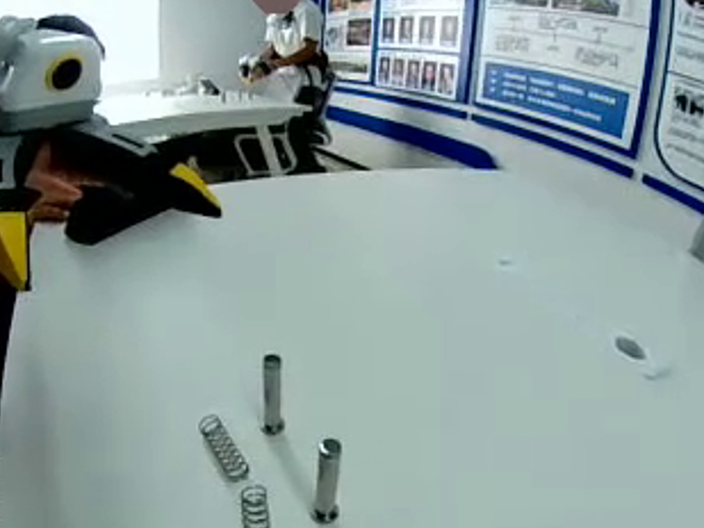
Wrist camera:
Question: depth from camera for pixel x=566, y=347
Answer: 452 millimetres.

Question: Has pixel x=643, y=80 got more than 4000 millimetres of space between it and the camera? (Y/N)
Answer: N.

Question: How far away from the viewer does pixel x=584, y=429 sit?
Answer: 339 millimetres.

